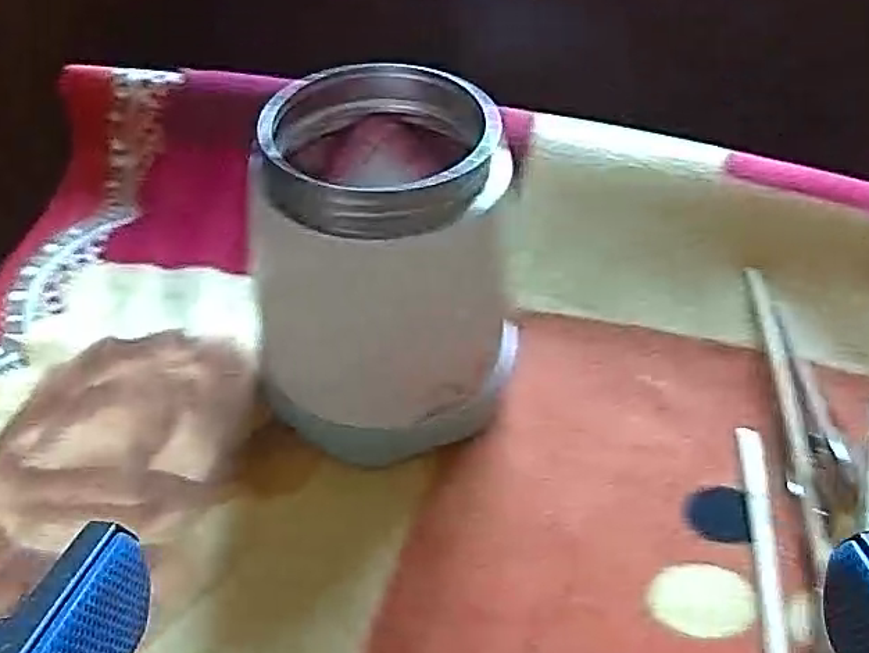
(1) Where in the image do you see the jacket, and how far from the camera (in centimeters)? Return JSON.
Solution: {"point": null, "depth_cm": null}
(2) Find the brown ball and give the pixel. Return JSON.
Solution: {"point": null}
